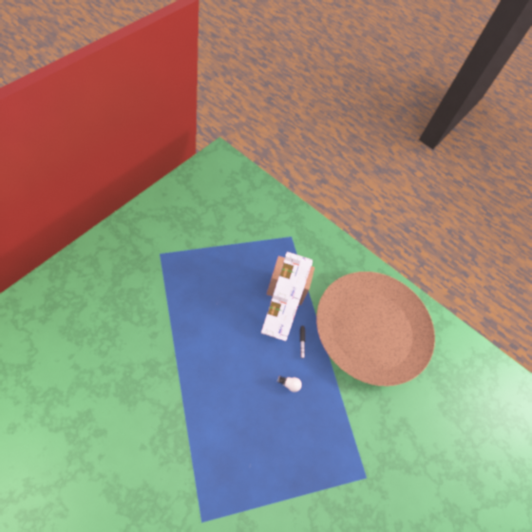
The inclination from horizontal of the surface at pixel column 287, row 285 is 44°.
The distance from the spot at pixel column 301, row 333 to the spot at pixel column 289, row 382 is 9.3 centimeters.
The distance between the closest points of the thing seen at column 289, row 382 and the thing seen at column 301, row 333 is 3.9 centimeters.
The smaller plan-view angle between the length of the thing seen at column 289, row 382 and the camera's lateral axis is 19°.
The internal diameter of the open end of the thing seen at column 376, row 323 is 21.4 centimeters.
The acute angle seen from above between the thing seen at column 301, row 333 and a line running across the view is 88°.
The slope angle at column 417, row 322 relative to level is 29°.
